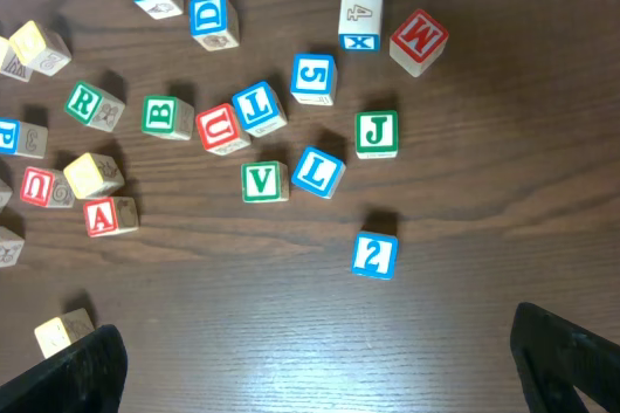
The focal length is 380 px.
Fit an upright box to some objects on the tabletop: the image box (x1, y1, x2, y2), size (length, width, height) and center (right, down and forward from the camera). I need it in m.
1. plain wooden block: [390, 9, 449, 77], [0.034, 0.033, 0.031], [0.081, -0.119, 0.286] m
2. plain wooden block: [241, 161, 290, 204], [0.032, 0.030, 0.030], [-0.033, -0.018, 0.305] m
3. plain wooden block: [195, 104, 250, 156], [0.033, 0.033, 0.031], [-0.068, -0.061, 0.312] m
4. plain wooden block: [84, 197, 139, 238], [0.032, 0.031, 0.030], [-0.172, 0.009, 0.330] m
5. plain wooden block: [63, 153, 125, 200], [0.034, 0.034, 0.031], [-0.188, -0.025, 0.333] m
6. plain wooden block: [66, 81, 125, 132], [0.034, 0.033, 0.030], [-0.188, -0.089, 0.335] m
7. plain wooden block: [20, 167, 75, 208], [0.035, 0.032, 0.030], [-0.235, -0.017, 0.342] m
8. plain wooden block: [9, 21, 71, 76], [0.034, 0.032, 0.031], [-0.244, -0.144, 0.345] m

